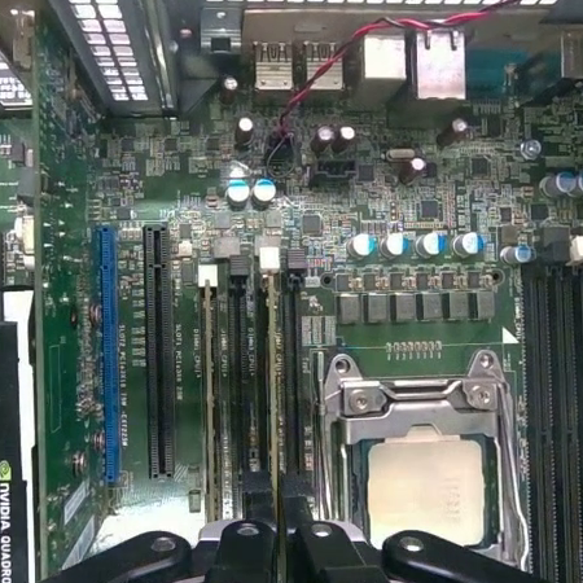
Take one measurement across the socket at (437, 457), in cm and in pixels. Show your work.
Real span: about 7.4 cm
Edges: (330, 462), (518, 455)
Span in the image = sqrt((518 - 330)^2 + (462 - 455)^2) = 188 px
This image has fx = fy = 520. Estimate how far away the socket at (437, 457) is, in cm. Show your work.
Distance from the camera = focal length * real span / span in the image = 520 * 7.4 / 188 = 20.5 cm
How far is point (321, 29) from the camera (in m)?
0.169
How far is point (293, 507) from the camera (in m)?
0.136
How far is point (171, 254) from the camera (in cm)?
19.1
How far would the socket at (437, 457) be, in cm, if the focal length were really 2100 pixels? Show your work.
Distance from the camera = focal length * real span / span in the image = 2100 * 7.4 / 188 = 82.7 cm
